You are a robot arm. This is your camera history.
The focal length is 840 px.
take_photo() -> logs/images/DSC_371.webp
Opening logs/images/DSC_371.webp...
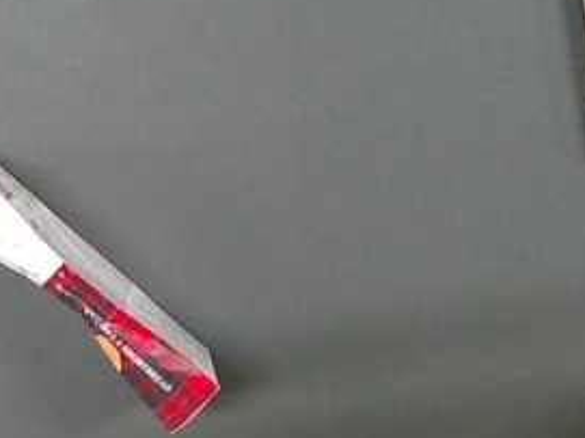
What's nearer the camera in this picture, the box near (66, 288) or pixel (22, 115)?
The box near (66, 288) is in front.
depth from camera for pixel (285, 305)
Pixel (285, 305) sits about 0.598 m away.
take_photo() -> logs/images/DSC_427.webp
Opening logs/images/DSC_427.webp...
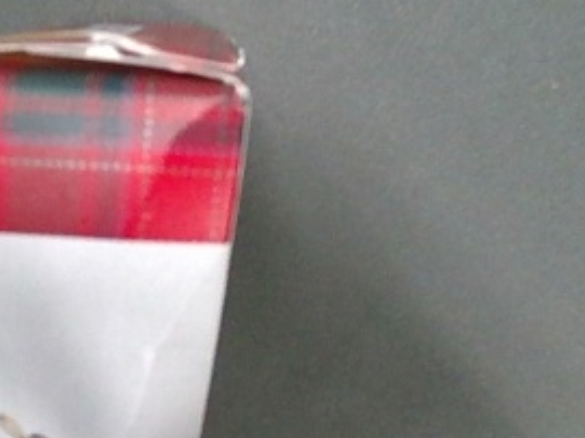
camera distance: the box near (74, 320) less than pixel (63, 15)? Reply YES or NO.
YES
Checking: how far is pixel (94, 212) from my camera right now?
Around 0.091 m.
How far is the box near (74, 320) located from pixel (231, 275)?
About 0.110 m apart.
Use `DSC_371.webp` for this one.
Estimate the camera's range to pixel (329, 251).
Roughly 0.598 m.
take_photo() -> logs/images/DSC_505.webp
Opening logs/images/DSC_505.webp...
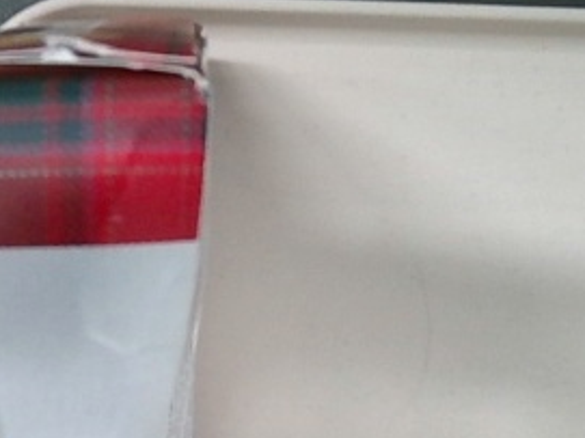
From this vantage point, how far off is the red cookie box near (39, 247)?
Somewhere near 0.097 m.
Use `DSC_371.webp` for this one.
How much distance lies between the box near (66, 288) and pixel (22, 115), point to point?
Straight line: 0.152 m.
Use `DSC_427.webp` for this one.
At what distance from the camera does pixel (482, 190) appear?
Pixel (482, 190) sits about 0.202 m away.
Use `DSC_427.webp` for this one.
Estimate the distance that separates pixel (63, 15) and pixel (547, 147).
Estimated: 0.113 m.
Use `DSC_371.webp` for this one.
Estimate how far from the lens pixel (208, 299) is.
The camera is 0.588 m from pixel (208, 299).
